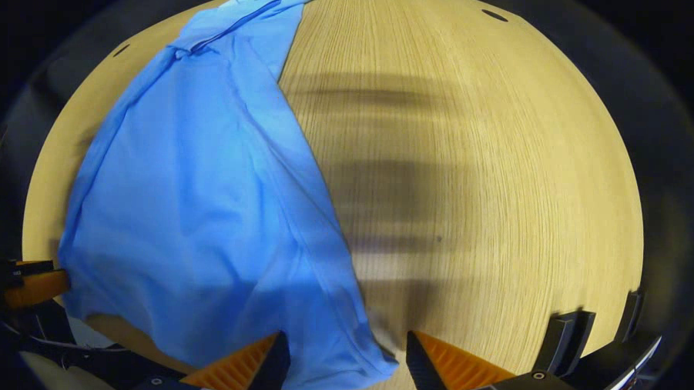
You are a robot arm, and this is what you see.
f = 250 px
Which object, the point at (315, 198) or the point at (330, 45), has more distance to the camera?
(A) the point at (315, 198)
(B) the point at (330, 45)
B
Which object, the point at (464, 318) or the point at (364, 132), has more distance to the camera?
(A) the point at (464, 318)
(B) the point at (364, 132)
B
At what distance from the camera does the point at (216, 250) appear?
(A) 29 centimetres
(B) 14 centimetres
B
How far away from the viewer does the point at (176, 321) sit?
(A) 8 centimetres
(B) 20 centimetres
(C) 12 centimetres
C
